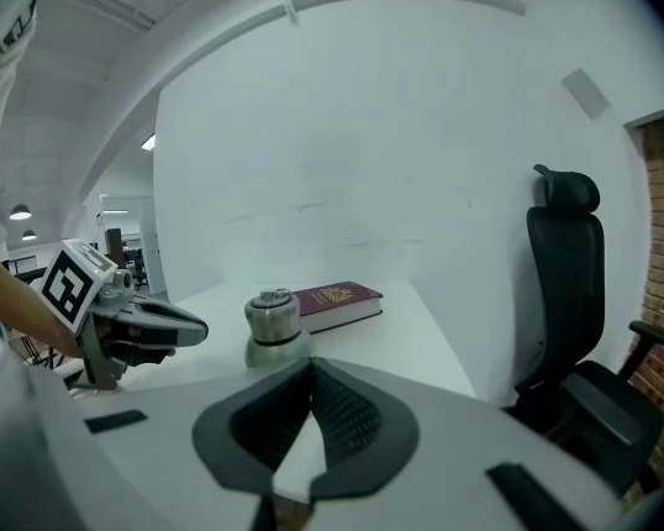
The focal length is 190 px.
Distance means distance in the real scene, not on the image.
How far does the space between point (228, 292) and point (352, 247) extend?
50.3 centimetres

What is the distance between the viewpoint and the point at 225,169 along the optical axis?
701mm

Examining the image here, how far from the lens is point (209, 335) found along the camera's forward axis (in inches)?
13.71

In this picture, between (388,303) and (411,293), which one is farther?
(411,293)

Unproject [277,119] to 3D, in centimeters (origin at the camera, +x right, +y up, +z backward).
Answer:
(-20.8, 59.3, -61.7)

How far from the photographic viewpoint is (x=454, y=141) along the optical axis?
51.8 cm

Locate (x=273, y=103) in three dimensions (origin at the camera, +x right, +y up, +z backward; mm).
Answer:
(-226, 679, -605)

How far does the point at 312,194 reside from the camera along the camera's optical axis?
0.648 m

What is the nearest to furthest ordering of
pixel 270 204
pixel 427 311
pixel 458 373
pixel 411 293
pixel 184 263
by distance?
pixel 458 373
pixel 427 311
pixel 411 293
pixel 270 204
pixel 184 263

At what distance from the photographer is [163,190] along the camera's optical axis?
811 millimetres

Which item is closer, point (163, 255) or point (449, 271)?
point (449, 271)

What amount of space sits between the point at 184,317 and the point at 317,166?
2.052ft

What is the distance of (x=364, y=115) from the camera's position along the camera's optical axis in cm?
55.9

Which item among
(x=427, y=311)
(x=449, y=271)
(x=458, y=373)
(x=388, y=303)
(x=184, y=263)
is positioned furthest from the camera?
(x=184, y=263)

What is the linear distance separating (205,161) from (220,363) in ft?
3.023

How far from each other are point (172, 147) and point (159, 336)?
1223mm

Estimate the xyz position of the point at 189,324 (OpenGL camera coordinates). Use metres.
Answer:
(-0.169, -0.071, -0.180)

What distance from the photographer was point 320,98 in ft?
1.876

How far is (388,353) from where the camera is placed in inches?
11.18

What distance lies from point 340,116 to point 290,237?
0.490 metres

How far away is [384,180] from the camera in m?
0.593

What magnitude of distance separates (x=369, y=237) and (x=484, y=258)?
1.365 ft
